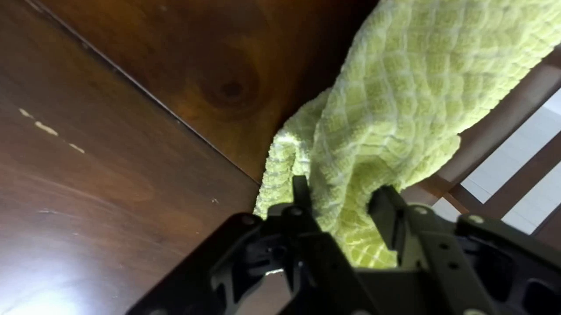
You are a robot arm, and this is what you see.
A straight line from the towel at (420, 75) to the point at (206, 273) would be 4.8 inches long.
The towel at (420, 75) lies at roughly 5.7 inches from the camera.
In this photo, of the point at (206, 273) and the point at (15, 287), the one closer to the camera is the point at (206, 273).
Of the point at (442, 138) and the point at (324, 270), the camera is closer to the point at (324, 270).
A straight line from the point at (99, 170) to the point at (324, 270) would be 4.3 inches long.
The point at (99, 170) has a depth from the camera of 5.6 inches.
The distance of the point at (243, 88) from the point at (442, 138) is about 3.9 inches.
